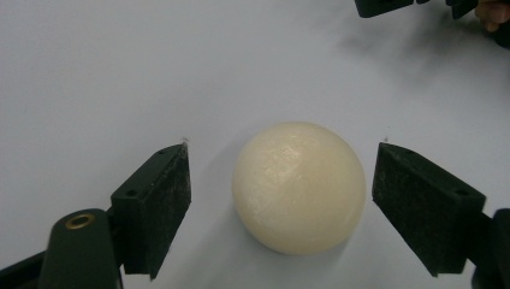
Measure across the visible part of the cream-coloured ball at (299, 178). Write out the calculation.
Physical size: about 6.5 cm
Endpoints: (299, 122), (299, 253)
Size in pixels = 253 - 122 = 131 px
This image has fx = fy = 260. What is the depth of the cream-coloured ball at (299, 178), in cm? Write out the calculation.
Depth = focal length * physical size / size in pixels = 260 * 6.5 / 131 = 12.9 cm
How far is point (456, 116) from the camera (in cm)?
18.8
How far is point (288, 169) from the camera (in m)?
0.125
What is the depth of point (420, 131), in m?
0.181
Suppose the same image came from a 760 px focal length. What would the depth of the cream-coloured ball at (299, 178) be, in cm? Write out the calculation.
Depth = focal length * physical size / size in pixels = 760 * 6.5 / 131 = 37.7 cm
